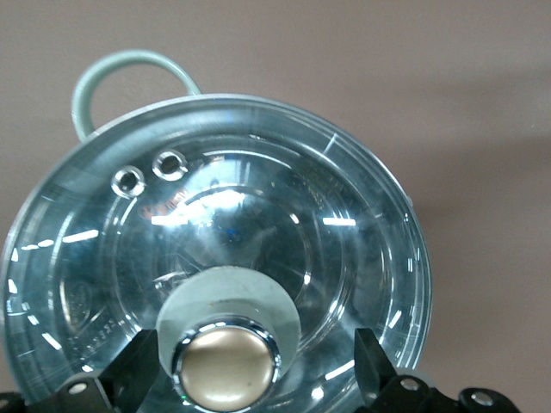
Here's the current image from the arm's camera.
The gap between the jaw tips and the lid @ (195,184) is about 13.1 cm.
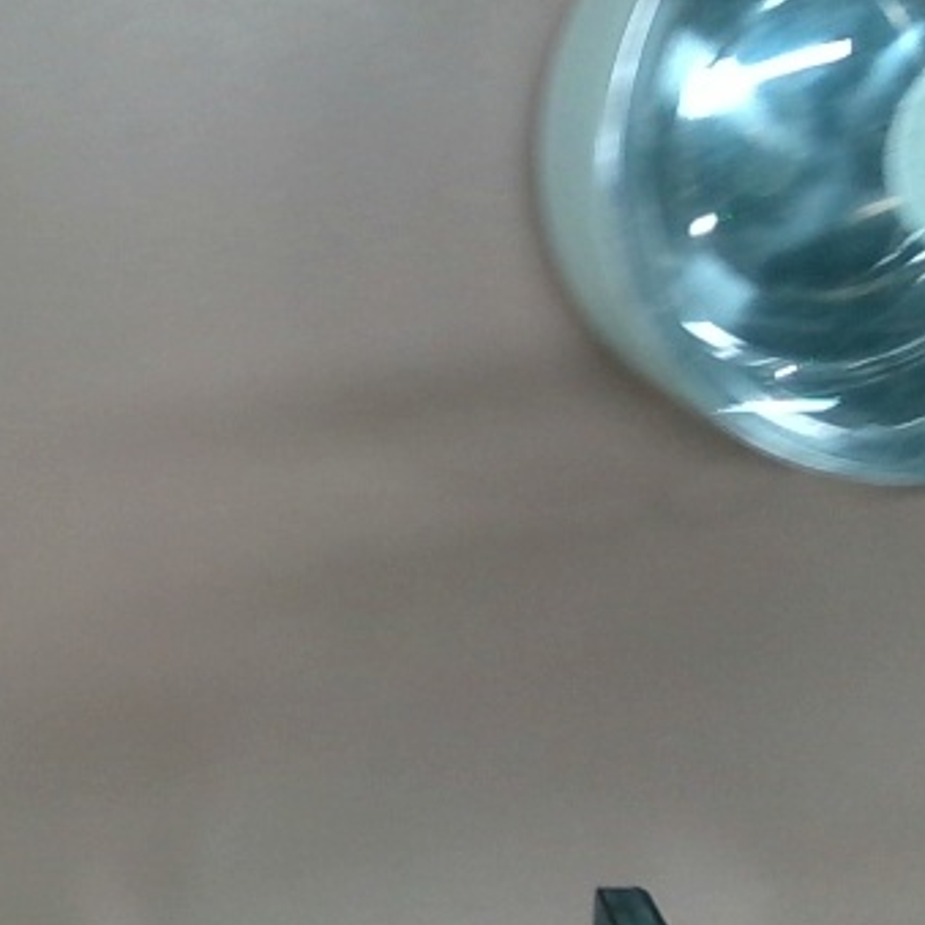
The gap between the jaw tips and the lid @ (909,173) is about 29.8 cm.
